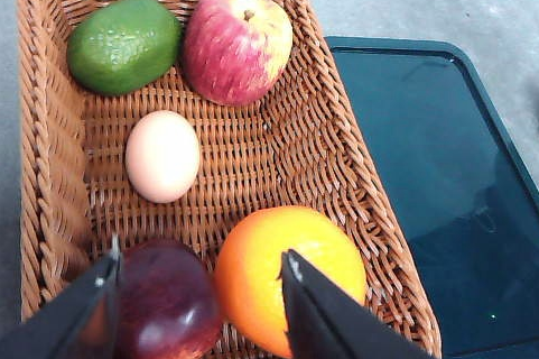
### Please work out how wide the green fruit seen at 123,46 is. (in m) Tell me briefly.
I'd say 0.052 metres.

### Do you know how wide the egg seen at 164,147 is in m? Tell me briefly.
About 0.043 metres across.

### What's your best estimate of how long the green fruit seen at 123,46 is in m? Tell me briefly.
My estimate is 0.075 metres.

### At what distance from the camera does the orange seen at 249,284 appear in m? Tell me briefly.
0.246 metres or so.

